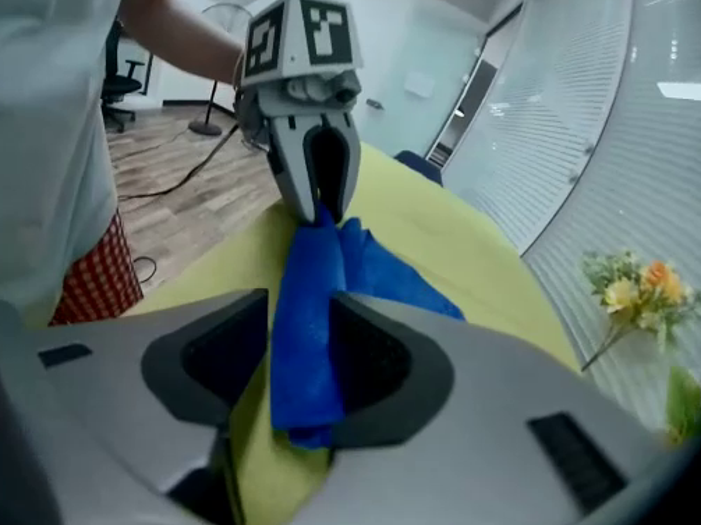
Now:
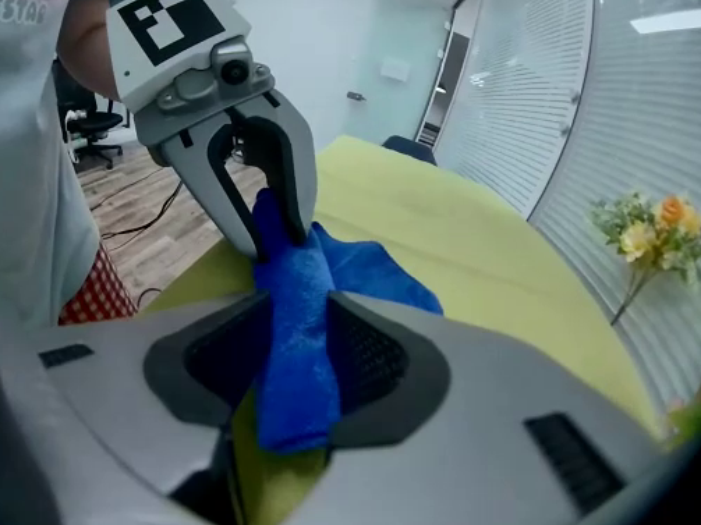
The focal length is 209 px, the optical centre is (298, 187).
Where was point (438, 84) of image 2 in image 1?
[458, 107]
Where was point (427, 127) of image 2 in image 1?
[439, 147]
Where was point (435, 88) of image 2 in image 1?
[454, 110]
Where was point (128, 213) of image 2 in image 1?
[132, 180]
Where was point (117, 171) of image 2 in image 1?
[127, 137]
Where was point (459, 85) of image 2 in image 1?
[478, 112]
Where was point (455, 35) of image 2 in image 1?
[483, 62]
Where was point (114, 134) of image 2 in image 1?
[130, 99]
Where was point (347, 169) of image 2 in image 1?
[362, 176]
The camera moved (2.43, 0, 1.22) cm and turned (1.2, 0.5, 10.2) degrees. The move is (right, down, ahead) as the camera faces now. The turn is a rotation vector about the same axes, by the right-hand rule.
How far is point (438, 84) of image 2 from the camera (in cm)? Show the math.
Match in image 1: (458, 107)
Lens distortion: too large to triangulate
Depth by eye ≈ 188.1 cm
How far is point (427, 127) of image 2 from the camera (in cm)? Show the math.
Match in image 1: (439, 147)
Lens distortion: too large to triangulate
Depth by eye ≈ 211.8 cm
